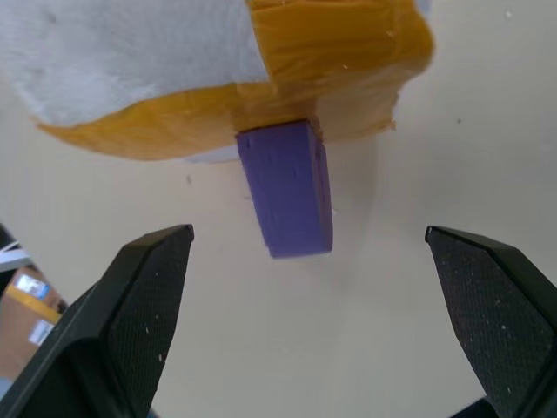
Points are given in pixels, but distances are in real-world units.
Q: Please compute the straight-line distance between pixel column 314, row 250 and pixel column 91, row 127.
A: Approximately 7.4cm.
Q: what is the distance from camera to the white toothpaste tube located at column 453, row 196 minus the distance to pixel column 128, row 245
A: Not in frame.
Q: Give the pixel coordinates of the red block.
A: Not in frame.
Q: At which pixel can you see a purple block, and how far away, in centimetres?
A: column 287, row 187, 10.6cm
